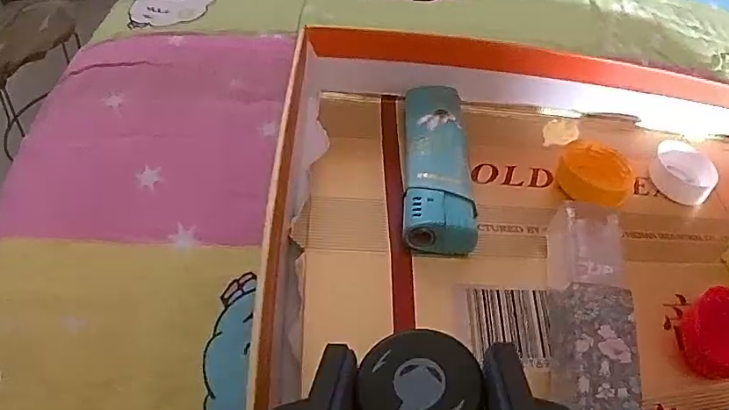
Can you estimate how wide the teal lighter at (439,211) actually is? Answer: Looks like 2.1 centimeters.
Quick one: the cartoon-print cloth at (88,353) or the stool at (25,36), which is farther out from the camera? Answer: The stool is further away.
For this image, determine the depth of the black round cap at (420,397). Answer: Approximately 11.2 centimeters.
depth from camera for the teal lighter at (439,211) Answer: Maybe 16.3 centimeters.
